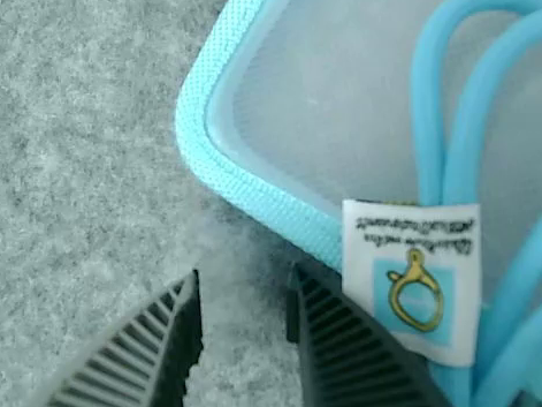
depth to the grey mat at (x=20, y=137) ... 18.6 cm
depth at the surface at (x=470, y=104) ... 12.4 cm
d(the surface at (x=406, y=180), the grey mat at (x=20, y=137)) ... 13.7 cm
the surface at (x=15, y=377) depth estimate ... 17.3 cm
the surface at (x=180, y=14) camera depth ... 17.0 cm
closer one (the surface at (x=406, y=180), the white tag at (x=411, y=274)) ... The white tag at (x=411, y=274)
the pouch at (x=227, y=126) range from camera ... 15.8 cm
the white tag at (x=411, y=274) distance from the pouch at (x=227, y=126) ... 7.8 cm
